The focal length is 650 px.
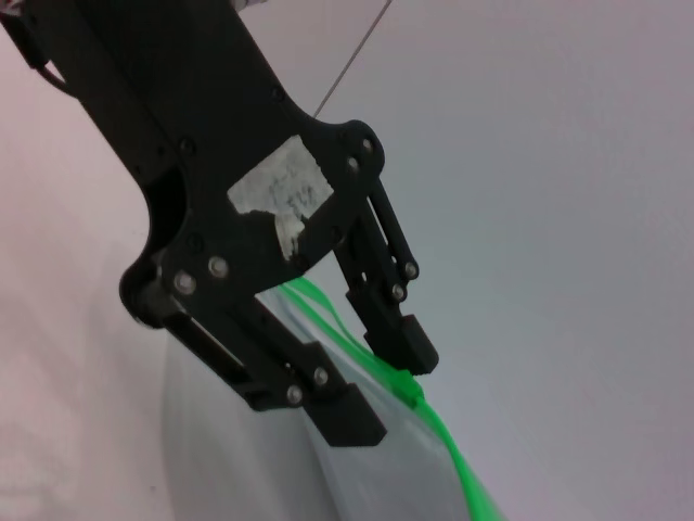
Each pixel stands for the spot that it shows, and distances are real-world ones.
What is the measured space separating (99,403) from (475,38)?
1.213 ft

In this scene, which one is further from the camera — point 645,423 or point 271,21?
point 271,21

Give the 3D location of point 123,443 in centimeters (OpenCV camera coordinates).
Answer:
(-11.2, 8.8, 32.1)

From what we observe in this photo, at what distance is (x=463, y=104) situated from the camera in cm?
50.5

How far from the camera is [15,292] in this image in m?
0.33

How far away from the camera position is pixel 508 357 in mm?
465

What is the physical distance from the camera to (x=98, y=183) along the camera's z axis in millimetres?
410

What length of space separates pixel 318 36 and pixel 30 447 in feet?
1.43

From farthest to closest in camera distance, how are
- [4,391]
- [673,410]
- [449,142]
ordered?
[449,142]
[673,410]
[4,391]

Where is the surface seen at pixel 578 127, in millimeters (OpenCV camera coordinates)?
(151, -91, 447)

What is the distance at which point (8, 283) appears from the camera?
0.33 metres

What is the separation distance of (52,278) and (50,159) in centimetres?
8.7

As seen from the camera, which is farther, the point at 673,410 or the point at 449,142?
the point at 449,142

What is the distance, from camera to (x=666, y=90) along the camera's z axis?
41.4cm

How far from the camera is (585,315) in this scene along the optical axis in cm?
43.2

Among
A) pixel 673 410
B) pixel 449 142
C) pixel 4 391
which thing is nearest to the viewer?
pixel 4 391

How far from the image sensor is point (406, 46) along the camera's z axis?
1.784 ft

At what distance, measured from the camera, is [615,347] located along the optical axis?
1.373 feet

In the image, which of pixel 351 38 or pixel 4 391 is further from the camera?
pixel 351 38

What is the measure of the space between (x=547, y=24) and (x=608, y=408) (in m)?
0.27

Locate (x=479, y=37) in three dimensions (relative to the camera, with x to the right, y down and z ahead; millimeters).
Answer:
(95, -170, 502)

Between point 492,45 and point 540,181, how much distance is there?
0.377 ft

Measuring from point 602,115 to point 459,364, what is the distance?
0.654 ft
